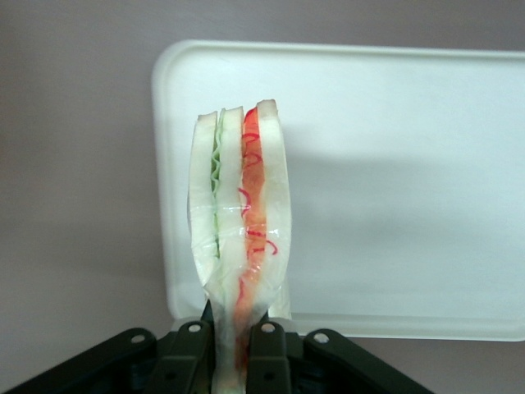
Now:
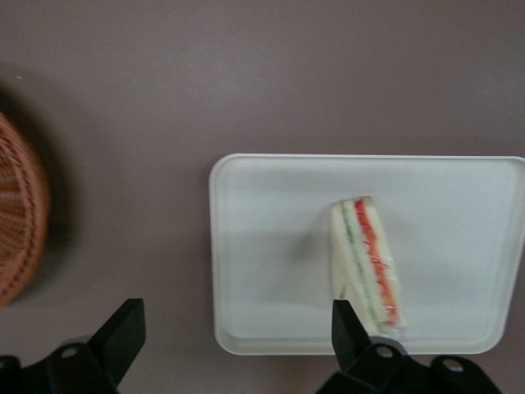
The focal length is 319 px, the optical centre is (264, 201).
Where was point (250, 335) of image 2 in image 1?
hidden
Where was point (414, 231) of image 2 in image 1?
[448, 171]
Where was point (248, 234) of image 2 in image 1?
hidden
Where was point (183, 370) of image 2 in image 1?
hidden
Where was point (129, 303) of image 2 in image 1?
on the gripper
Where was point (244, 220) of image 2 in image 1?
hidden
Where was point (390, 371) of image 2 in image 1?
on the gripper
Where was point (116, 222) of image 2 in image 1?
[34, 147]
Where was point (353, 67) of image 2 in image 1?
out of view
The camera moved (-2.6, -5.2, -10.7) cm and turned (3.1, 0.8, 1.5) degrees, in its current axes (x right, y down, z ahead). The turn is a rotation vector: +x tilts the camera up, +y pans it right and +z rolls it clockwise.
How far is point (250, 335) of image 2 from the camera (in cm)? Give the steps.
In image 1: hidden, so can't triangulate
Depth ≈ 42.1 cm
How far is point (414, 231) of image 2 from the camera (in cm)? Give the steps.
In image 1: (448, 171)
Lens distortion: small
With the camera's turn undone = (448, 171) rotated by (-3.1, -0.8, -1.5) degrees = (441, 184)
Parallax in y = 184 − 231 = -47 px
Pixels from centre = 184 − 201 = -17 px
Depth = (focal length × move down − pixels from centre × move ahead) ÷ parallax = (319 × (-5.2) − (-17) × (-10.7)) ÷ (-47) = (-1658.8 − 181.9) ÷ (-47) = -1840.7 ÷ (-47) = 39.2 cm
